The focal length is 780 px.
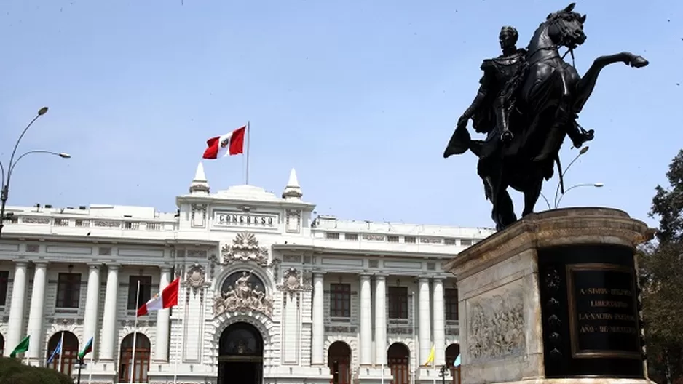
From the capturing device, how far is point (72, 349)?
48188 mm

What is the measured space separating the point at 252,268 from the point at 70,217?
38.8ft

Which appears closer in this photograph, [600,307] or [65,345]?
[600,307]

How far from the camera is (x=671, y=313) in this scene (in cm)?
3309

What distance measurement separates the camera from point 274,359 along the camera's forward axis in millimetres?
48500

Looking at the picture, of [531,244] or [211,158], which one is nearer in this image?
[531,244]

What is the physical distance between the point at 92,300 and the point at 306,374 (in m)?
13.9

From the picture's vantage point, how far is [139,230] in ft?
164

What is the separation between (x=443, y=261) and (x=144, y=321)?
19.9m

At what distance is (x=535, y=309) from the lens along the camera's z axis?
7.82m

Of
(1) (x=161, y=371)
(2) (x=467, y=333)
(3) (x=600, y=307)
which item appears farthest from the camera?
(1) (x=161, y=371)

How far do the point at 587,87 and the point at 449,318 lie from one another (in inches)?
1793

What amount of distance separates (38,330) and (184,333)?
8.68 m

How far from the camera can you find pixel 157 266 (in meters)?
49.6

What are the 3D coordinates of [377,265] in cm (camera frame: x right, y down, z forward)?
(240, 493, 5206)

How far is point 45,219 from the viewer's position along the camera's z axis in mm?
48750

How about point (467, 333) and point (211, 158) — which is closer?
point (467, 333)

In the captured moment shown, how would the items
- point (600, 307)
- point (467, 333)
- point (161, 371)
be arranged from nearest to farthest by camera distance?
point (600, 307)
point (467, 333)
point (161, 371)

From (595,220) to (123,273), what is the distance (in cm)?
4533

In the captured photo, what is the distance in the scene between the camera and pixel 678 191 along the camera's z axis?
40.4m

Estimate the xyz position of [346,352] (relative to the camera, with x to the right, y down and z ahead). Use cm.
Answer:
(36, 1058, 5141)

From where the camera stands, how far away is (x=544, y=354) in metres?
7.68

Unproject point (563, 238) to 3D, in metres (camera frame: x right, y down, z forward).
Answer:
(2.26, 0.48, 7.94)
